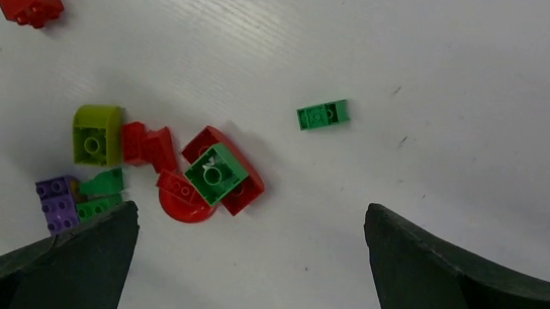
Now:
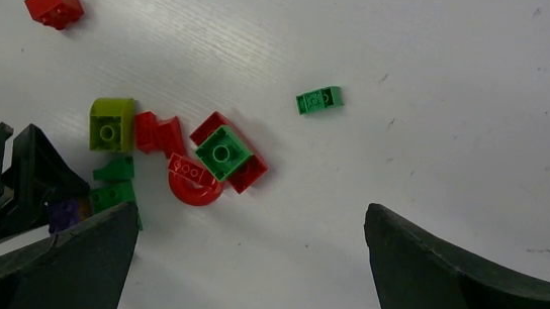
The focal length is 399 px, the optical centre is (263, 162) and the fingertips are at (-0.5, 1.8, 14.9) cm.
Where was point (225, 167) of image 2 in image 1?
[218, 189]
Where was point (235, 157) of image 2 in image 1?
[229, 179]
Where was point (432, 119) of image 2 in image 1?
[449, 138]
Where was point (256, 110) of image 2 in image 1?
[253, 124]
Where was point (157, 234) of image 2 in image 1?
[147, 251]
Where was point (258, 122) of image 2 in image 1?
[255, 137]
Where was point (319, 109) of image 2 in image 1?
[323, 125]
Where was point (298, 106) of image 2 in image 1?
[299, 121]
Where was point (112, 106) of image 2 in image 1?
[97, 116]
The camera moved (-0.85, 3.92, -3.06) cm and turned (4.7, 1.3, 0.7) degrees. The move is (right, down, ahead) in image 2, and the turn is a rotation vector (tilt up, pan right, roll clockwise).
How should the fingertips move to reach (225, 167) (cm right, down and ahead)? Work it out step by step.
Match in image 1: (218, 189)
Lens distortion: small
Corrected for the turn = (218, 189) rotated by (-4.7, -1.3, -0.7) degrees = (209, 223)
Parallax in y = 223 - 167 = 56 px
Pixels from centre = 223 - 162 = 61 px
Depth = (focal length * move down - pixels from centre * move ahead) / parallax = (399 * 3.92 - 61 * (-3.06)) / 56 = (1564.08 - (-186.66)) / 56 = 1750.74 / 56 = 31.3 cm
Right of the camera = (x - centre x) * depth / focal length = (225 - 263) * 31.3 / 399 = -3.0 cm
Down from the camera = (y - centre y) * depth / focal length = (167 - 162) * 31.3 / 399 = 0.4 cm
Offset = (right, down, depth) - fingertips = (-3.0, 0.4, 31.3) - (-0.5, 1.8, 14.9) = (-2.5, -1.4, 16.4) cm
Between the fingers? no
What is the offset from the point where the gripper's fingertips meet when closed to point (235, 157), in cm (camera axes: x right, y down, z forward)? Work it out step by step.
Match in image 1: (229, 179)
Lens distortion: small
Corrected for the turn = (229, 179) rotated by (-4.7, -1.3, -0.7) degrees = (220, 213)
Parallax in y = 213 - 157 = 56 px
Pixels from centre = 213 - 162 = 51 px
Depth = (focal length * move down - pixels from centre * move ahead) / parallax = (399 * 3.92 - 51 * (-3.06)) / 56 = (1564.08 - (-156.06)) / 56 = 1720.14 / 56 = 30.7 cm
Right of the camera = (x - centre x) * depth / focal length = (235 - 263) * 30.7 / 399 = -2.2 cm
Down from the camera = (y - centre y) * depth / focal length = (157 - 162) * 30.7 / 399 = -0.4 cm
Offset = (right, down, depth) - fingertips = (-2.2, -0.4, 30.7) - (-0.5, 1.8, 14.9) = (-1.7, -2.2, 15.8) cm
Between the fingers? no
